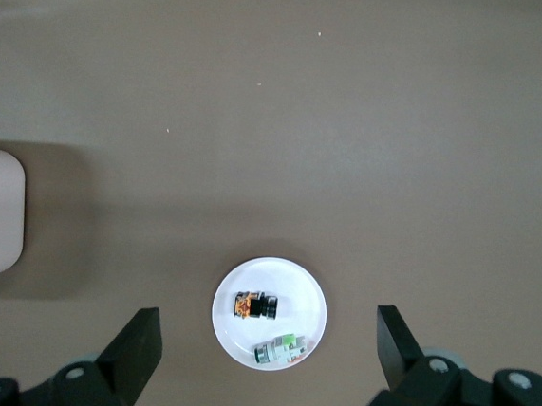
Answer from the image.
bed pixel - can't see any bed
small white plate position in the image - (302, 297)
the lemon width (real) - not in view
